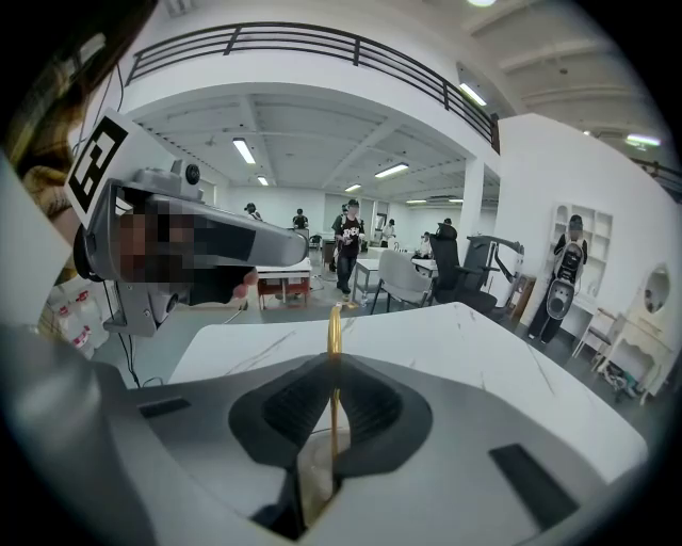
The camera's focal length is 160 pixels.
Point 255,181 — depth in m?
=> 4.62
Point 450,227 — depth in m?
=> 1.43
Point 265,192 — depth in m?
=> 4.96
